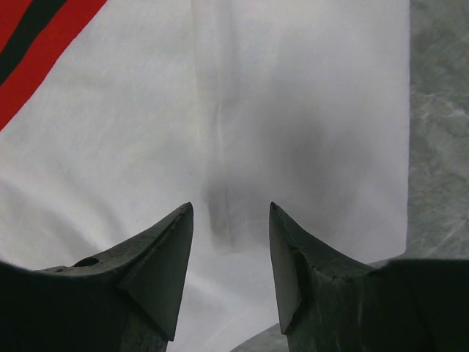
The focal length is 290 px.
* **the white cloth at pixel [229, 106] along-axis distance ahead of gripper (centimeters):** 3
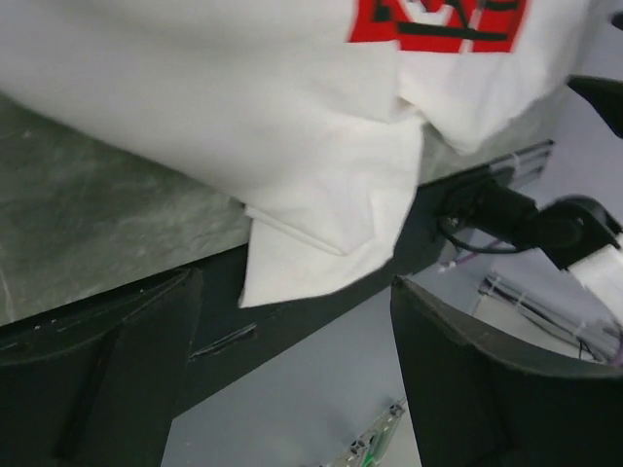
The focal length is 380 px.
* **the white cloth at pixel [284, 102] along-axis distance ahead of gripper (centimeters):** 11
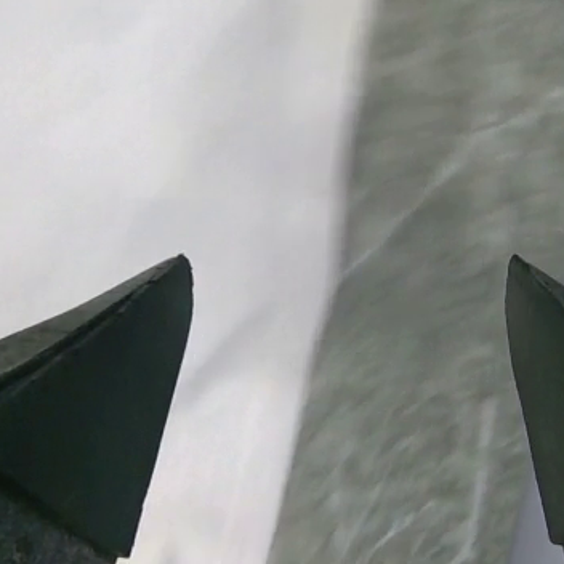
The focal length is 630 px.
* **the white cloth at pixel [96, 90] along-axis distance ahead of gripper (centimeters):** 11
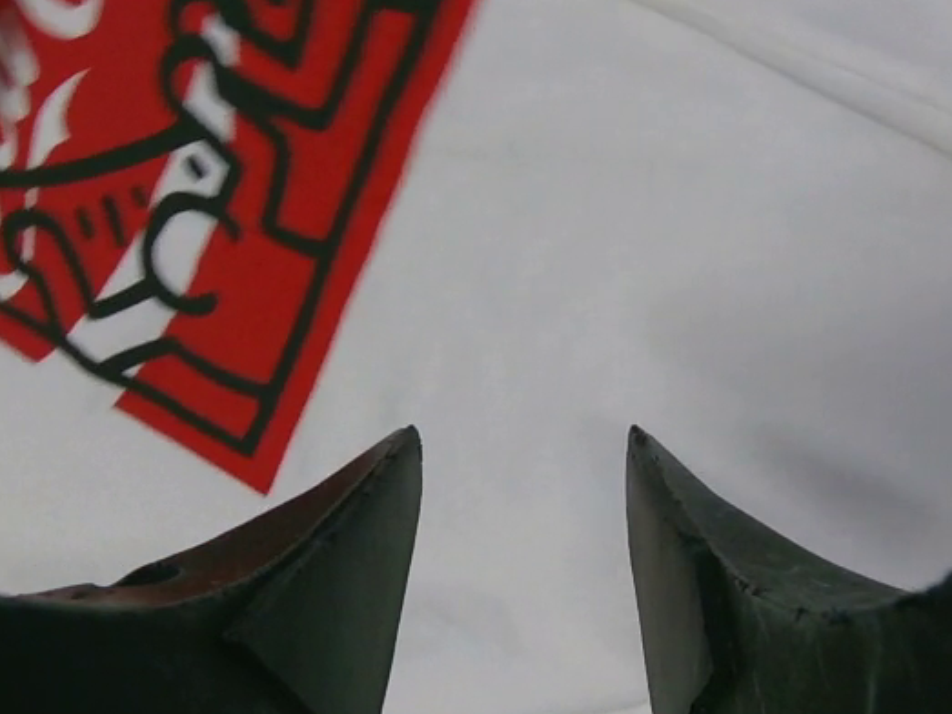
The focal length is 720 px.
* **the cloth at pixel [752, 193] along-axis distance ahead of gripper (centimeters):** 9
